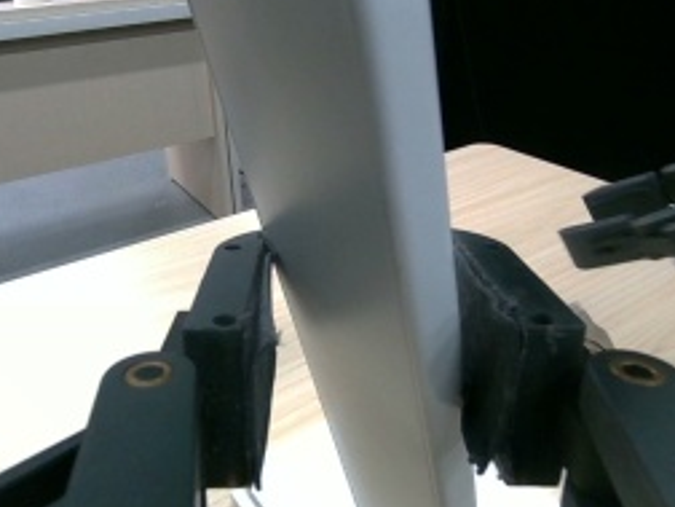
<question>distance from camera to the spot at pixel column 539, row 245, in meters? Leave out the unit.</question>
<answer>0.509</answer>
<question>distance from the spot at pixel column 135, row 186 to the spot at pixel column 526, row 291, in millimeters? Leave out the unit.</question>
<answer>2364</answer>
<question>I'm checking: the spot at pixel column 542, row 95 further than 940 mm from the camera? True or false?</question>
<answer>True</answer>
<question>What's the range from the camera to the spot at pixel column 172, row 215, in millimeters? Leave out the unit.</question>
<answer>2059</answer>
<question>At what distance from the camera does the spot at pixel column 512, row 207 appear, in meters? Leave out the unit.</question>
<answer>0.576</answer>
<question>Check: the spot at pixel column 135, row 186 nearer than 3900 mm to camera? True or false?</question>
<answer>True</answer>
